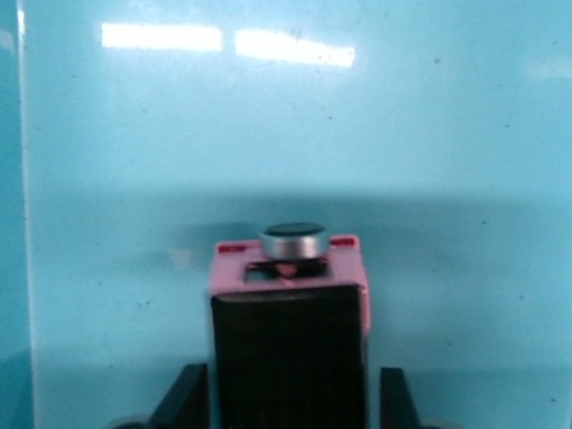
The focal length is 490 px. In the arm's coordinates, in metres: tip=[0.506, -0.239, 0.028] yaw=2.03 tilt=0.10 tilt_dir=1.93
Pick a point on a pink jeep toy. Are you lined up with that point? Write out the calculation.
Pink jeep toy: at (287, 392)
Spot straight below the gripper: (296, 393)
Gap right in the image ≈ -0.004 m
Gap up in the image ≈ 0.015 m
Image right, in the arm's axes = (cos(yaw), sin(yaw)) = (cos(2.03), sin(2.03)) = (-0.443, 0.896)
Image up, in the arm's axes = (-sin(yaw), cos(yaw)) = (-0.896, -0.443)
Move = gap right × image right + gap up × image up = -0.004 × (-0.443, 0.896) + 0.015 × (-0.896, -0.443) = (-0.012, -0.010) m
Target = tip + move = (0.506, -0.239) + (-0.012, -0.010) = (0.494, -0.249) m
Distance to move = √((-0.012)² + (-0.010)²) = 0.016 m
Lined up (within 0.02 m)? 0.016 < 0.02, so yes
